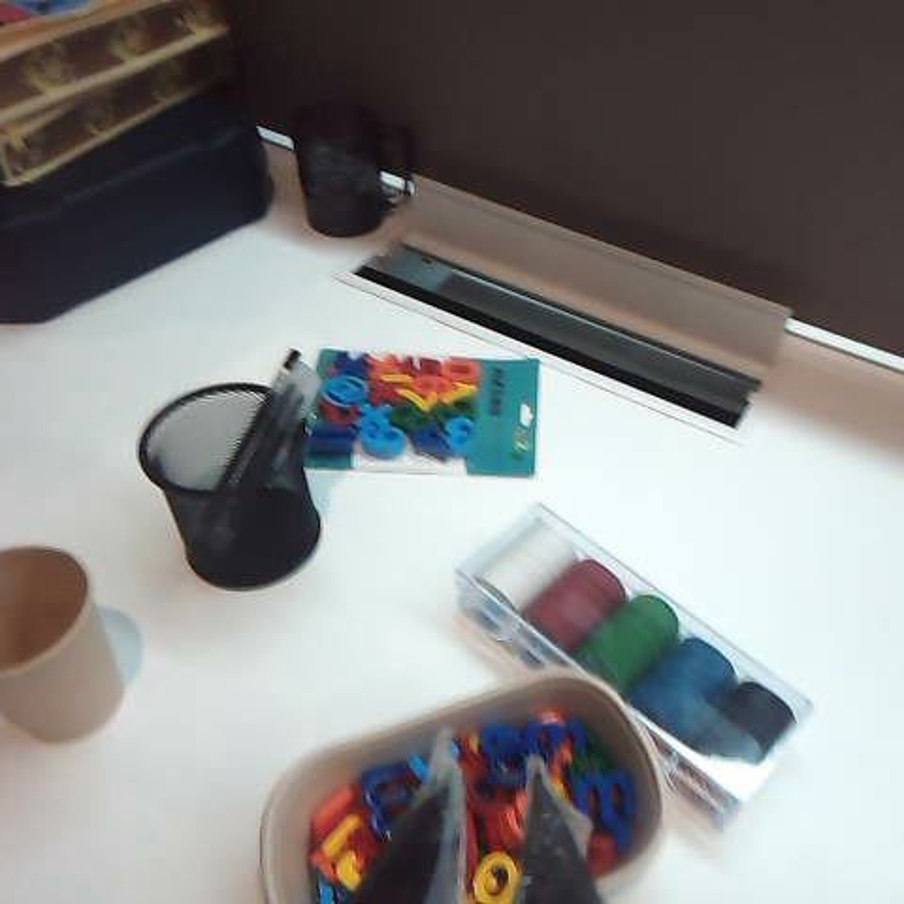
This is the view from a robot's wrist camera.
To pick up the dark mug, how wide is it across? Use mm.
103mm
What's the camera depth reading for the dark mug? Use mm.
755mm
